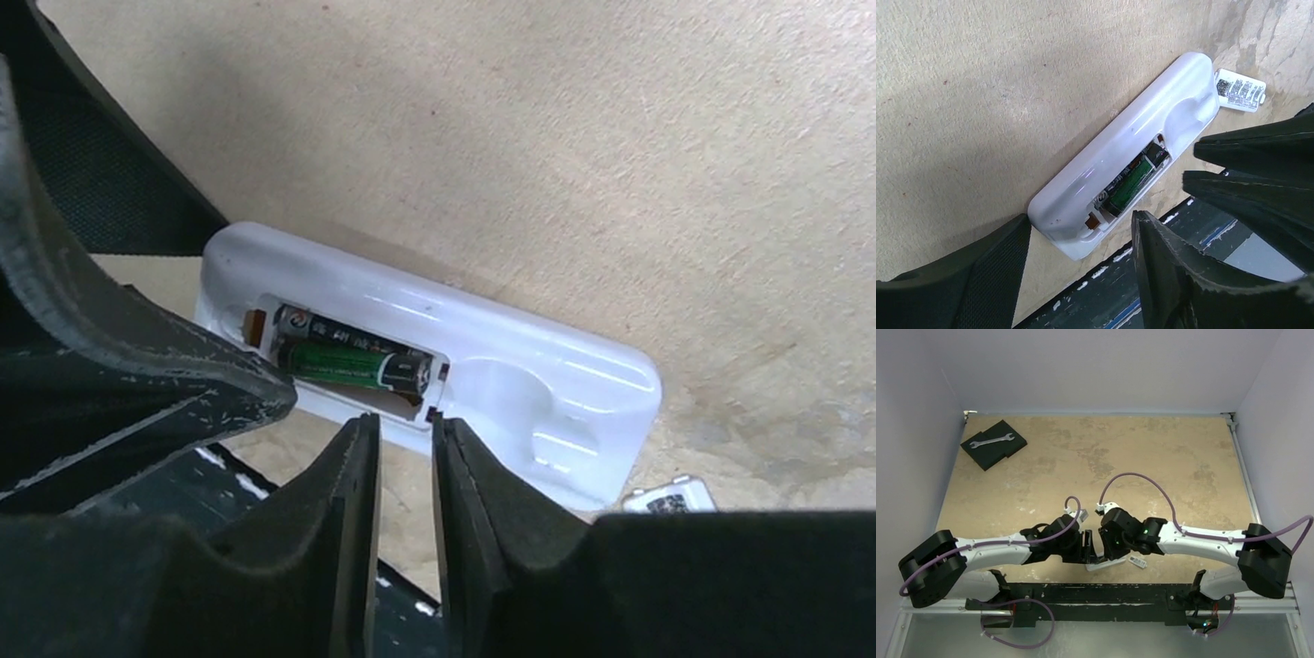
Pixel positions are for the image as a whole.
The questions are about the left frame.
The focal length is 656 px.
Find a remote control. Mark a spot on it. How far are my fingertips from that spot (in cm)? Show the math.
Where the fingertips would meet: at (407, 421), depth ≈ 14.8 cm
Remote control: at (550, 389), depth ≈ 16.9 cm
Ahead = object depth - fingertip depth = 16.9 - 14.8 = 2.1 cm
Right of the fingertips ≈ 3.7 cm
Down from the fingertips ≈ -0.5 cm
Distance = √(ahead² + right² + down²) = √(2.1² + 3.7² + (-0.5)²) = 4.3 cm
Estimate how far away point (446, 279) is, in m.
0.188
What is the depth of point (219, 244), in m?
0.181
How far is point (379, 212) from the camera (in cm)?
18.8
